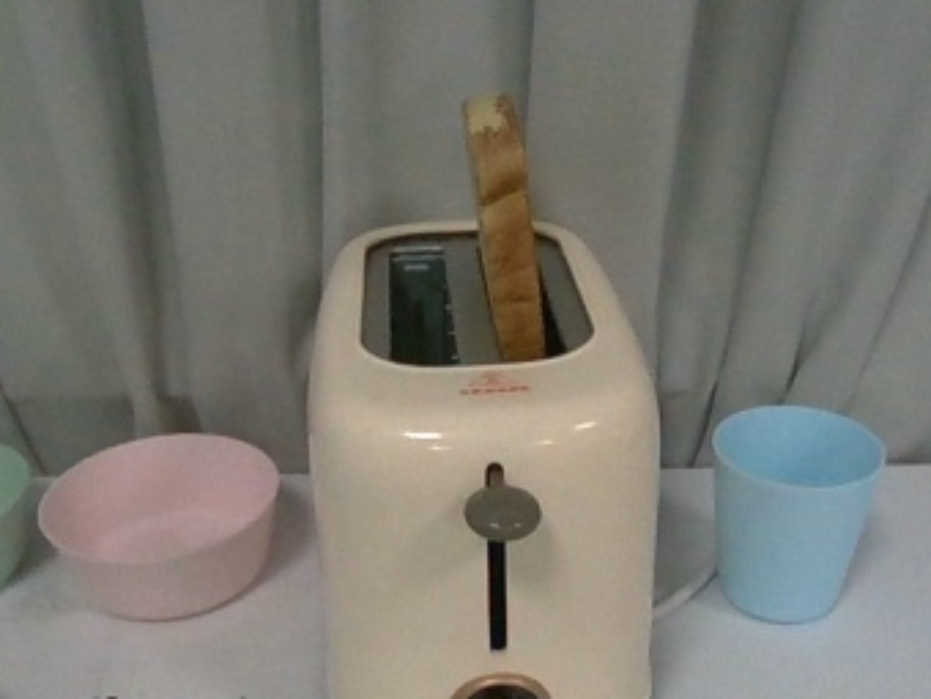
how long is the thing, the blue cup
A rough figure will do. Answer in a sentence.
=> Lengthwise, the blue cup comes in at around 101 mm.
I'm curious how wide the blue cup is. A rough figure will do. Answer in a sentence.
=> The real-world width of the blue cup is close to 64 mm.
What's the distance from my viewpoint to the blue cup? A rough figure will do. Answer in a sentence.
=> From where the picture was taken, the blue cup is about 488 mm away.
